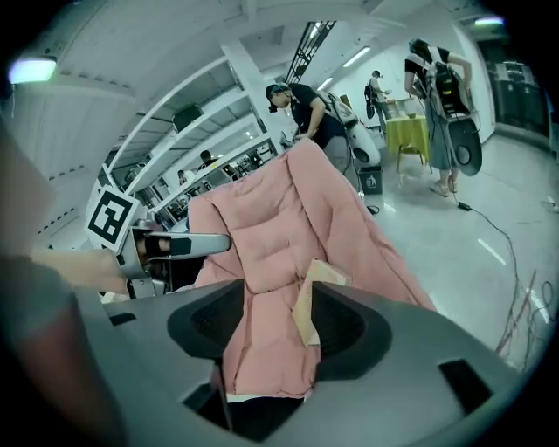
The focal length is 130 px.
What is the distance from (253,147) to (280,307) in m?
1.211

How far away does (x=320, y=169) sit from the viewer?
404mm

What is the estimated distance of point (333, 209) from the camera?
1.251 ft

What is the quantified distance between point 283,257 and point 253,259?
0.403 ft

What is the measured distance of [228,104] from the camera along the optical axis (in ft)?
2.814

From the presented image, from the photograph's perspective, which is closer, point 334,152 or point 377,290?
point 377,290

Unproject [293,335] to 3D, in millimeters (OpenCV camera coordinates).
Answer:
(50, 364, 332)

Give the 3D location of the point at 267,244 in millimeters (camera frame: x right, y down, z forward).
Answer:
(-41, 105, 534)

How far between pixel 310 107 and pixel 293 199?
770 millimetres

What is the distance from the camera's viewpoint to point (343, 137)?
809 millimetres

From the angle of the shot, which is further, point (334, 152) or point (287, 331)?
point (334, 152)

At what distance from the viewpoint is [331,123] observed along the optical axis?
2.567 feet

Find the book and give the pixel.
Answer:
(308, 300)

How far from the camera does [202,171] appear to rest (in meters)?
1.097

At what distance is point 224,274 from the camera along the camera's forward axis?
0.483 meters

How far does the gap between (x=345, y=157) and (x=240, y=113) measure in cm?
126.2

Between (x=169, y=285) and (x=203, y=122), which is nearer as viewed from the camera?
(x=169, y=285)

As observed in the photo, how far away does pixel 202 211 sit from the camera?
1.775 feet
